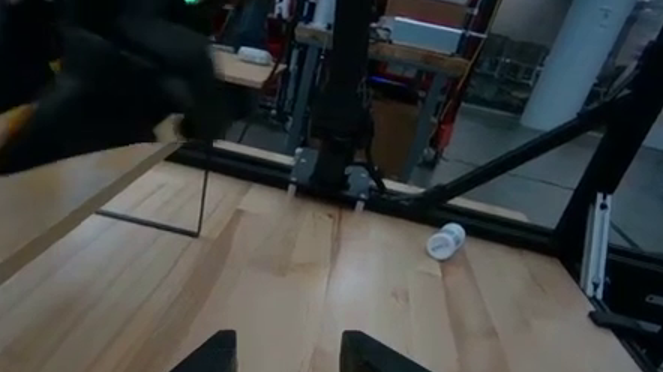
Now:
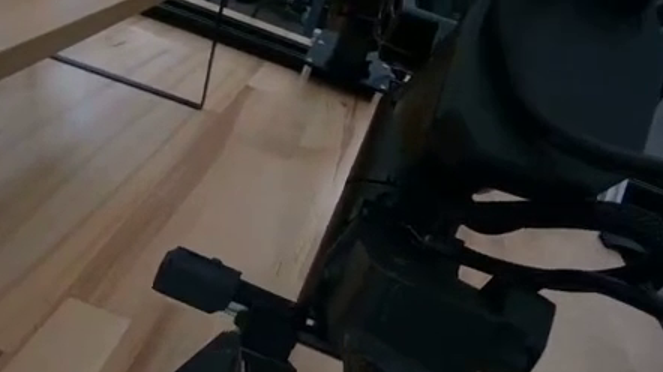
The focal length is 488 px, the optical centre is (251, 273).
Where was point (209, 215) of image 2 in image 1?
hidden
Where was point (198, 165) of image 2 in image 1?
[200, 292]
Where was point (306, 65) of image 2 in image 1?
[291, 183]
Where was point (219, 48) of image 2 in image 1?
[211, 177]
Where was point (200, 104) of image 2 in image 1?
[196, 232]
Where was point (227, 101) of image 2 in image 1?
[221, 226]
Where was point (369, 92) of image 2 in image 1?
[351, 201]
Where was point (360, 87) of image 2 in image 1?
[343, 198]
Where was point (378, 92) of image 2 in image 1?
[360, 201]
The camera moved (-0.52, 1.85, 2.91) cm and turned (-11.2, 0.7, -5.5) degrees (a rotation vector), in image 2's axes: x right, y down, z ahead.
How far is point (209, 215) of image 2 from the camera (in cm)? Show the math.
In image 1: hidden, so can't triangulate
Estimated depth ≈ 39.5 cm
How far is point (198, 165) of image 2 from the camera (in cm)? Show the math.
In image 1: (200, 292)
Lens distortion: small
Without the rotation = (200, 292) rotated by (11.2, -0.7, 5.5) degrees = (196, 191)
Disparity in y = 191 − 165 = 26 px
Pixels from centre = 191 − 273 = -82 px
Depth = (focal length × move down − pixels from centre × move ahead) ÷ disparity = (488 × 1.85 − (-82) × 2.91) ÷ 26 = (902.8 − (-238.62)) ÷ 26 = 1141.42 ÷ 26 = 43.9 cm
